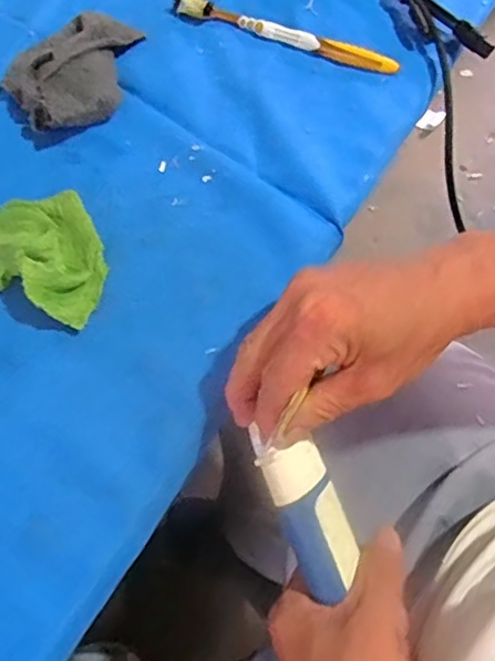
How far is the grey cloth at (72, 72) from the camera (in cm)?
48.8
